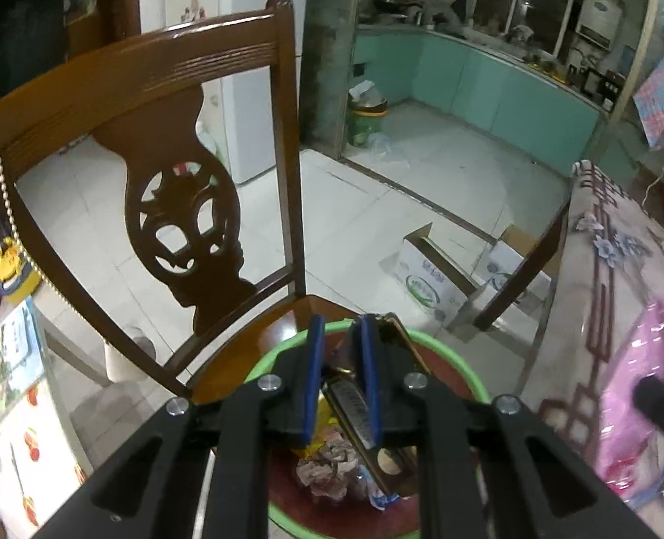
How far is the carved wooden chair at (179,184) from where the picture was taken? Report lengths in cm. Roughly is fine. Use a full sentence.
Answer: The range from the camera to the carved wooden chair at (179,184) is 33 centimetres.
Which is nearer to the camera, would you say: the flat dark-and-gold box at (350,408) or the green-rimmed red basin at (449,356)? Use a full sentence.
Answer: Of the two, the flat dark-and-gold box at (350,408) and the green-rimmed red basin at (449,356), the one nearest the camera is the flat dark-and-gold box.
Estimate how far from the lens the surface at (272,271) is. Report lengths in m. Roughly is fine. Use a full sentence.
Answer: The surface at (272,271) appears at a camera distance of 1.21 metres.
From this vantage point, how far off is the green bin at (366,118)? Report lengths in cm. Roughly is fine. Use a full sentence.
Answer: In camera coordinates, the green bin at (366,118) has a depth of 167 centimetres.
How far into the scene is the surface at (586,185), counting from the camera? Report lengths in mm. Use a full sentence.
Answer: The camera sees the surface at (586,185) at a depth of 449 millimetres.
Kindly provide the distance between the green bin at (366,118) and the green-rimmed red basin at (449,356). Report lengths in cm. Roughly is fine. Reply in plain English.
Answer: Straight-line distance, the green bin at (366,118) to the green-rimmed red basin at (449,356): 170 centimetres.
